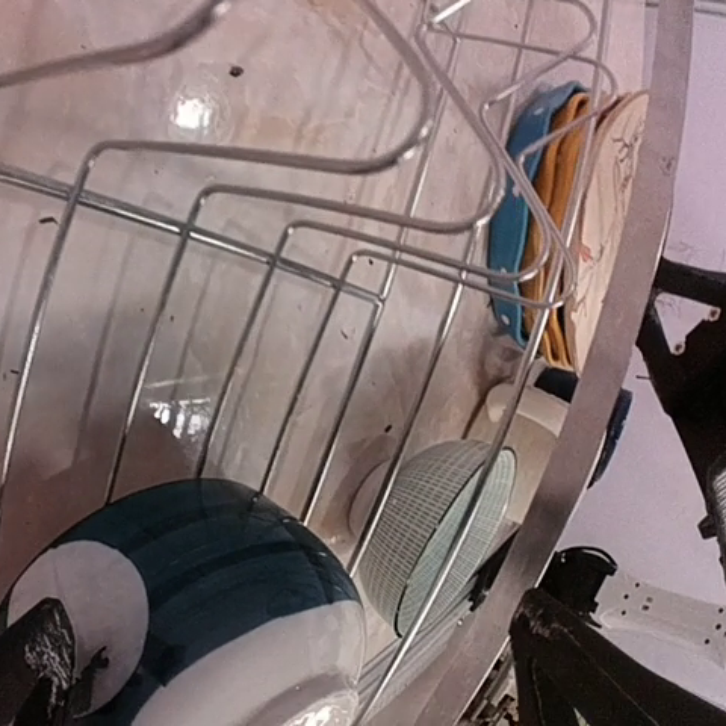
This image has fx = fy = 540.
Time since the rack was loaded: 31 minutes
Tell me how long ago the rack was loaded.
The rack was loaded 31 minutes ago.
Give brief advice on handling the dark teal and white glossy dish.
Grip it gently and avoid knocking it
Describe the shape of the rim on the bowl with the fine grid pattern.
Round, like a circle
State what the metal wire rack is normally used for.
It is normally used to hold dishes while they drain and dry.
Is the bowl at (192,605) leftward or rightward of the gripper?
That's left.
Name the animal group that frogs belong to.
Frogs are amphibians.
